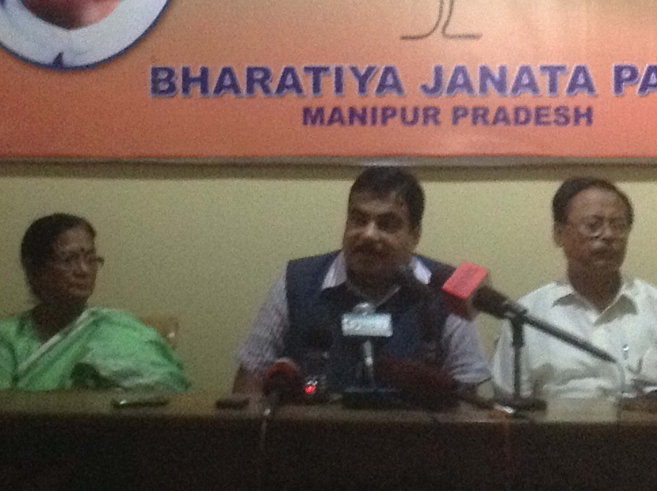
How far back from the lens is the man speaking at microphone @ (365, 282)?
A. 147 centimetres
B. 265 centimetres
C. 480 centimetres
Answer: B.
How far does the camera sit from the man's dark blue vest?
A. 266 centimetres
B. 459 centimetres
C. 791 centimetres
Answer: A.
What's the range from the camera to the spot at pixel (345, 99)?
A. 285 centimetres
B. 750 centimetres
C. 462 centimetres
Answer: A.
